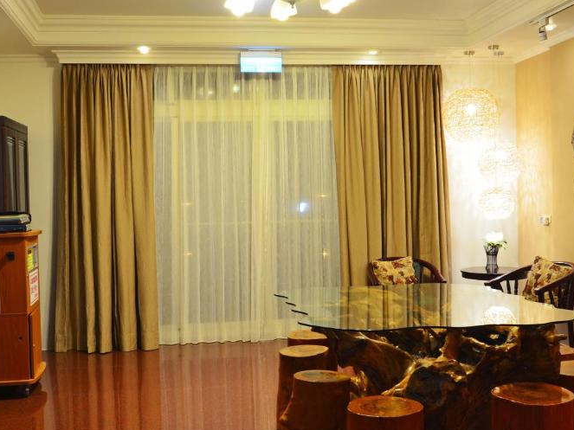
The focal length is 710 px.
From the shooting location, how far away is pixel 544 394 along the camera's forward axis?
10.8 ft

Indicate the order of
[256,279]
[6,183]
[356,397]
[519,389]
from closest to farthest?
[519,389] → [356,397] → [6,183] → [256,279]

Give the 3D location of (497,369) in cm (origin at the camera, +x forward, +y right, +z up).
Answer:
(365, 107, -79)

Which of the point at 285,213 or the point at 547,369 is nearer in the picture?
the point at 547,369

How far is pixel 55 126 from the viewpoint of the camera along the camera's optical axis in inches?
258

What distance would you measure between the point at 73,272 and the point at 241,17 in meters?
2.71

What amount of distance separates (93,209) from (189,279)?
1081mm

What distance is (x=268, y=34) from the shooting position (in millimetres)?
6315

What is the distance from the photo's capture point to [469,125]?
254 inches

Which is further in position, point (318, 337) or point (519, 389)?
point (318, 337)

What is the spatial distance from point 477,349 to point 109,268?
3.72 m

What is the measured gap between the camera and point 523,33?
6.06 metres

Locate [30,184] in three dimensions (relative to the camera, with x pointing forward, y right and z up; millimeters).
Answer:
(6515, -2349, 278)

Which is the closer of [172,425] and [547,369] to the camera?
[547,369]

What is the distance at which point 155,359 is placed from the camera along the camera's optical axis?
6043 mm

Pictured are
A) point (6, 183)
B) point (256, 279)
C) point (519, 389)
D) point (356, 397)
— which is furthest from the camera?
point (256, 279)

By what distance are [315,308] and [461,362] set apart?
0.86 meters

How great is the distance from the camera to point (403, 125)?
6.82 m

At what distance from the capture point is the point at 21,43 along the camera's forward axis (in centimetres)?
597

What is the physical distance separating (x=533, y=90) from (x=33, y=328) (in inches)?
193

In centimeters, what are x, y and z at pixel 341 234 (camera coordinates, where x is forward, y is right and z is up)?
(668, 51, -19)

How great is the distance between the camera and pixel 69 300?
640 centimetres

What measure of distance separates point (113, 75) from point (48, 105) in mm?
681
